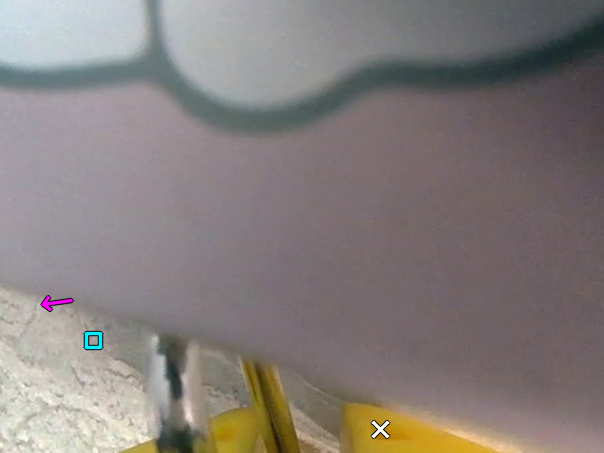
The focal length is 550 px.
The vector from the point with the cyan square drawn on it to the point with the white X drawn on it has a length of 6.9 centimetres.
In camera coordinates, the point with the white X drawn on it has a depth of 8.1 centimetres.
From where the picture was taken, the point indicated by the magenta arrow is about 12.3 centimetres away.
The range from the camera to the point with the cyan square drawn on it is 11.9 centimetres.
